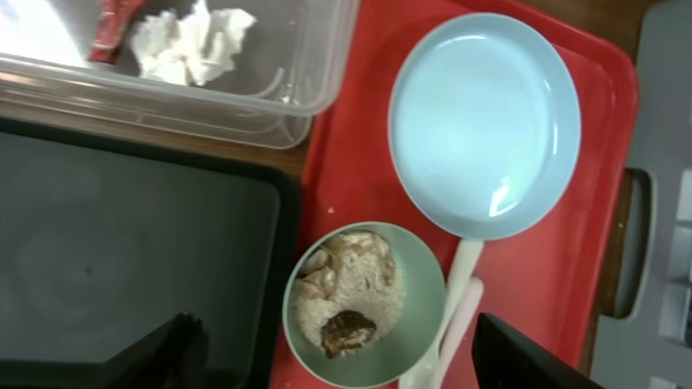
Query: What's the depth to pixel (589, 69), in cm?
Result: It's roughly 36 cm from the lens.
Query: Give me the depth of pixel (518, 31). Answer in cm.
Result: 32 cm.
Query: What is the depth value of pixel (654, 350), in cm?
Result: 34 cm.
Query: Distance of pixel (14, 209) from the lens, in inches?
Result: That's 9 in.
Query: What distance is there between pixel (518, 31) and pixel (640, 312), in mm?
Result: Best guess: 281 mm.
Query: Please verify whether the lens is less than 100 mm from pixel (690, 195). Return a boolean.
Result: False
